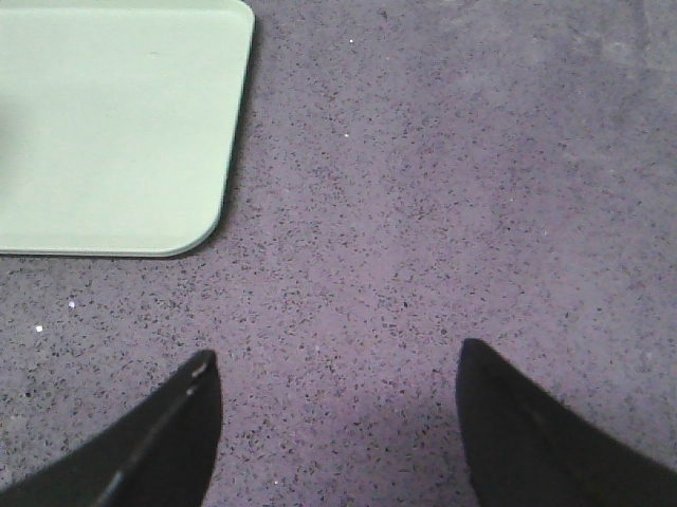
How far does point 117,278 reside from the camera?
0.33 metres

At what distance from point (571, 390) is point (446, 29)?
0.32m

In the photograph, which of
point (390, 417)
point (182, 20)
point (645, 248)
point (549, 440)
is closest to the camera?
point (549, 440)

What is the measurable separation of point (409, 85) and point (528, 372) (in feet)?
0.79

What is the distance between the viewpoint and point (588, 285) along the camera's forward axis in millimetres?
317

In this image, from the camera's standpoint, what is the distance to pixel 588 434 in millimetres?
76

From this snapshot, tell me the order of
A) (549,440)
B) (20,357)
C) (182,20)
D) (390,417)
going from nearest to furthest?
(549,440) → (390,417) → (20,357) → (182,20)

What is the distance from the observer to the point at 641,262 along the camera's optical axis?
0.33 metres

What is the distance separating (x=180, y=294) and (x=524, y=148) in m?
0.26

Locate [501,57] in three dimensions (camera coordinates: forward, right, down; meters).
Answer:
(0.433, 0.137, -0.152)

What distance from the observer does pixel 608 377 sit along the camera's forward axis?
0.942 feet

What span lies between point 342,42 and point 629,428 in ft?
1.15

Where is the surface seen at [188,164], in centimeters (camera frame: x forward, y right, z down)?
(37.1, -10.4, -5.5)

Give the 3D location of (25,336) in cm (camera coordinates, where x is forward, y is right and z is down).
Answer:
(30.5, -17.9, 5.5)

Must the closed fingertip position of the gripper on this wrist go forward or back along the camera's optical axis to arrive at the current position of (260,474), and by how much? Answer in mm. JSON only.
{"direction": "forward", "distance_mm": 147}

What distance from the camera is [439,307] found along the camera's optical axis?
31.1 centimetres

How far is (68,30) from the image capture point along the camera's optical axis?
0.45m

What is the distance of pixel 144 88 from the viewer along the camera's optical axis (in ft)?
1.36

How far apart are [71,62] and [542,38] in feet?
1.29

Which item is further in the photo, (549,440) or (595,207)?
(595,207)

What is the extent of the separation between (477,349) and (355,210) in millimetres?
246

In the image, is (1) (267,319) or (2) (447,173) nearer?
(1) (267,319)

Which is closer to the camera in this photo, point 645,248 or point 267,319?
point 267,319

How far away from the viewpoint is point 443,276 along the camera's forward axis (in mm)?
322

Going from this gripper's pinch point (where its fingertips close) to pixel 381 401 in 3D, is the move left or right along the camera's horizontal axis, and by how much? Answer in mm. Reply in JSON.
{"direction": "right", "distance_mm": 22}

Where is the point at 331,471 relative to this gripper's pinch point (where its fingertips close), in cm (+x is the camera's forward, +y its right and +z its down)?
(14.7, -0.5, 8.4)

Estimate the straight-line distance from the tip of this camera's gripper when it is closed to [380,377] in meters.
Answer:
0.18
